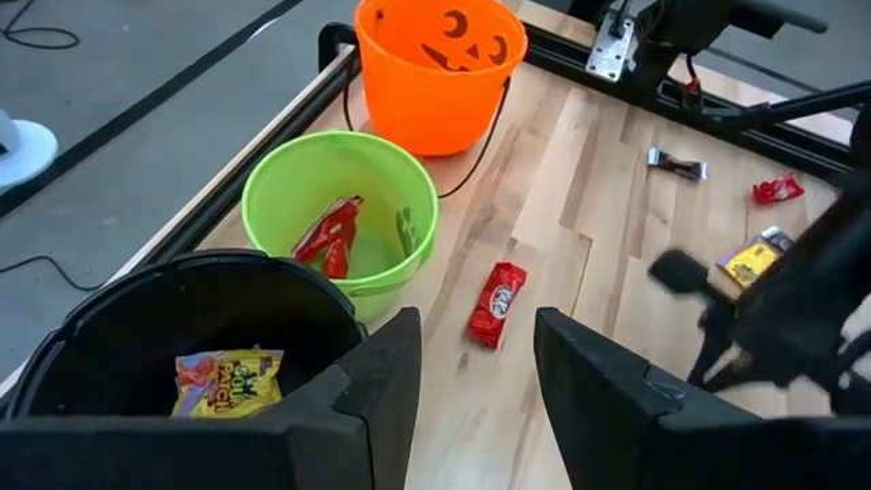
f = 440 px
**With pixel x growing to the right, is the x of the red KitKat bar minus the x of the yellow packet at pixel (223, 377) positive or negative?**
Positive

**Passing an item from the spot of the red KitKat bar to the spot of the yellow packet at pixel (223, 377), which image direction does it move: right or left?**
Left

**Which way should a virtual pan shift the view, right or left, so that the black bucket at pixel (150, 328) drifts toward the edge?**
Right

